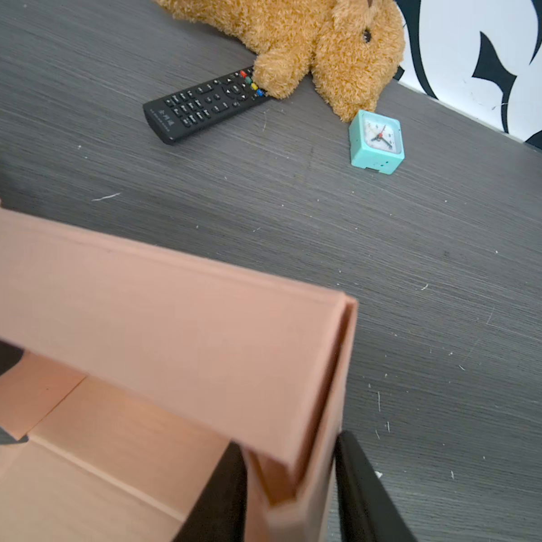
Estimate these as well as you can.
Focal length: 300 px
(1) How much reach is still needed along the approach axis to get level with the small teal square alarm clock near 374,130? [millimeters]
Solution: I'd say 343 mm.
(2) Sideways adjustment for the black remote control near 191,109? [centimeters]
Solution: 10.2 cm to the left to line up with the black remote control near 191,109.
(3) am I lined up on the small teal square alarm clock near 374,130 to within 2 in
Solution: No.
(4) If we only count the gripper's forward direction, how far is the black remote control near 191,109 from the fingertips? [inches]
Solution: 11.5 in ahead.
